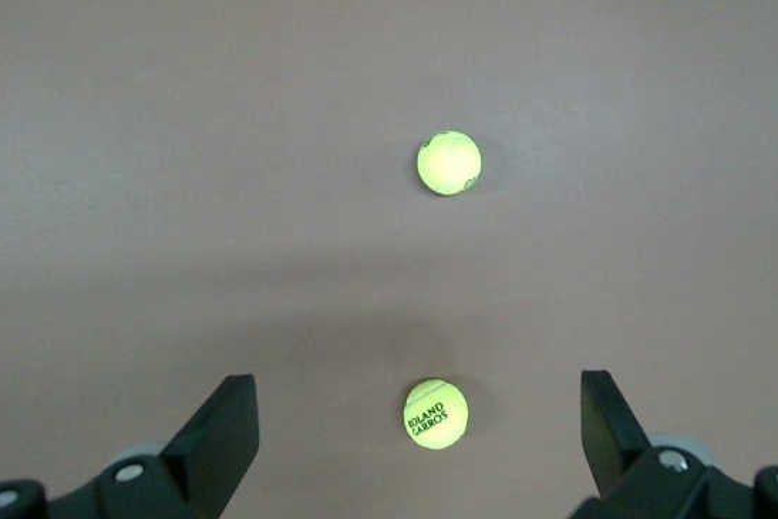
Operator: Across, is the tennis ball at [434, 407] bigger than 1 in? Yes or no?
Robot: yes
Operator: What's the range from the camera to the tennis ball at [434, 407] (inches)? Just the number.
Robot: 21.8
